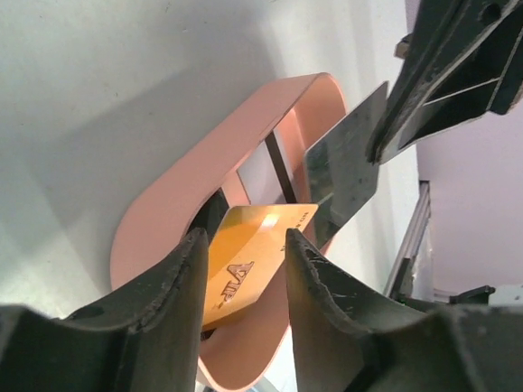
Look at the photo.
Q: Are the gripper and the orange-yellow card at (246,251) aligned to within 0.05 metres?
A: Yes.
